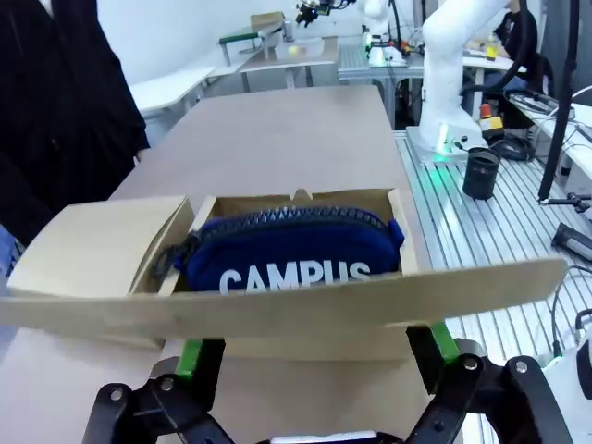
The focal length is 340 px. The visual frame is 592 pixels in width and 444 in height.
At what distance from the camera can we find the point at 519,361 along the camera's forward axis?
0.273 feet

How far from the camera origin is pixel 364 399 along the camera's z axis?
0.947 ft

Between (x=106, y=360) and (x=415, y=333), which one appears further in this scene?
(x=106, y=360)

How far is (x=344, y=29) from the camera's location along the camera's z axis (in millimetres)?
2900

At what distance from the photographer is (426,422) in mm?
70

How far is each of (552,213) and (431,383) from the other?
2.592 ft

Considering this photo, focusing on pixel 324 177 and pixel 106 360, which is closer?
pixel 106 360

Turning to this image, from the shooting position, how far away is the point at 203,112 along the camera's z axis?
961mm

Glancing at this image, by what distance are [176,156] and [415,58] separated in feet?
5.854

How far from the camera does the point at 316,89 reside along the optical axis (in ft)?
3.290

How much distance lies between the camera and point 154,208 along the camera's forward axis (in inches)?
16.15

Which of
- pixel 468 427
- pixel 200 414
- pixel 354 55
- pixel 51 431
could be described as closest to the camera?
pixel 200 414

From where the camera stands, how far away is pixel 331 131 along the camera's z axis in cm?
73.8

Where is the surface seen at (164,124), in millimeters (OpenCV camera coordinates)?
(-670, -522, 1570)

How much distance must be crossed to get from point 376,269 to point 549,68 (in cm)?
242.2

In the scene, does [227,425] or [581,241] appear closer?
[227,425]

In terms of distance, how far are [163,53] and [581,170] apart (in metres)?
3.136

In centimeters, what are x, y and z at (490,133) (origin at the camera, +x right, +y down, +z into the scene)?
(59.2, -28.4, 87.6)

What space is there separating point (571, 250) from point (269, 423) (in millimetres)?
670

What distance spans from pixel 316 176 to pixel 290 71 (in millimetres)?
1589

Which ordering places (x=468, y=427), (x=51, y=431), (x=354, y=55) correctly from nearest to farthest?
1. (x=51, y=431)
2. (x=468, y=427)
3. (x=354, y=55)

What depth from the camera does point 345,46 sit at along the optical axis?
241.3 cm

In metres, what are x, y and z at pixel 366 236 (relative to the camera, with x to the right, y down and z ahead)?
(0.063, 0.008, 0.295)
